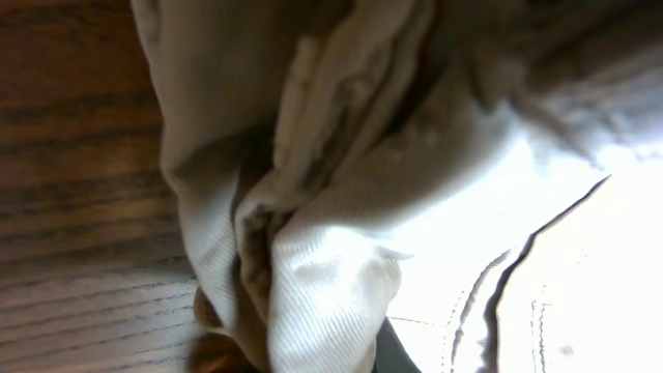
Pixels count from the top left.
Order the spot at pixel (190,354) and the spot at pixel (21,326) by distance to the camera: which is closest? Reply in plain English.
The spot at pixel (21,326), by the look of it.
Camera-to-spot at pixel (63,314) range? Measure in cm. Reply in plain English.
The spot at pixel (63,314) sits about 7.5 centimetres away.
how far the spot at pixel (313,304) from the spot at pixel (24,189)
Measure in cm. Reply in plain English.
About 5.7 centimetres.
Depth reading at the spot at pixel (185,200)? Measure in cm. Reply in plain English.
The spot at pixel (185,200) sits about 6.5 centimetres away.
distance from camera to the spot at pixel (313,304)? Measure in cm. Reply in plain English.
The depth is 6.3 centimetres.
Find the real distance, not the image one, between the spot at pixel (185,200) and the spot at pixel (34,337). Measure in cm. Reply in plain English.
About 5.2 centimetres apart.
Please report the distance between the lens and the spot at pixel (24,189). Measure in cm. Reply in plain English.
Its depth is about 6.0 centimetres.
